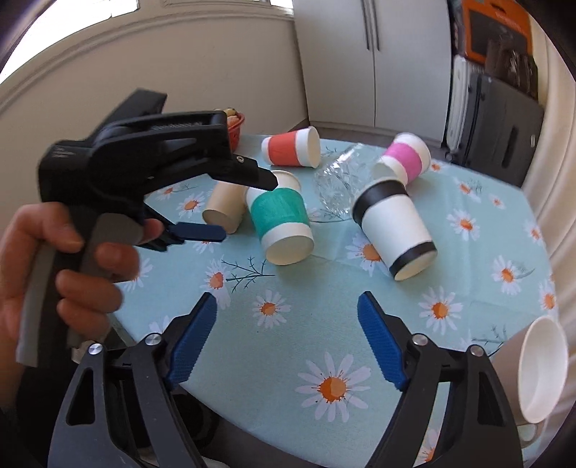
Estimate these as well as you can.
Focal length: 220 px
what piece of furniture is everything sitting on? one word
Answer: table
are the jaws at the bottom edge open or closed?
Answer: open, nothing between them
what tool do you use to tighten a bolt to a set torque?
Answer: a torque wrench
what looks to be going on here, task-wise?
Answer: Someone seems to be using a black handheld tool to pick up or move cups.
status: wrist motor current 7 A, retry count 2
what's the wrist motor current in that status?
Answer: The wrist motor current is 7 A.
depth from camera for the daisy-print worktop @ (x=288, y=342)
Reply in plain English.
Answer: The range from the camera to the daisy-print worktop @ (x=288, y=342) is 19.3 cm.
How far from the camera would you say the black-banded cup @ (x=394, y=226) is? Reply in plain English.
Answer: The black-banded cup @ (x=394, y=226) is at a depth of 19.4 cm.
